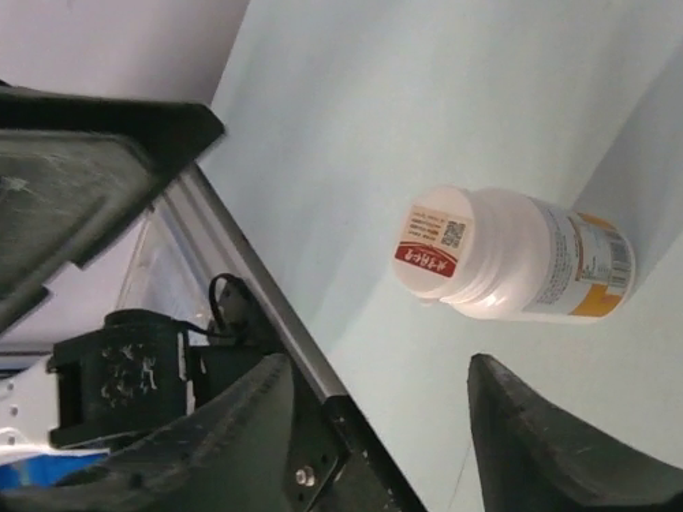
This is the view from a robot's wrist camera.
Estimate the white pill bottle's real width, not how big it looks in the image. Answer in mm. About 45 mm
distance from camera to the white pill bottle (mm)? About 198 mm
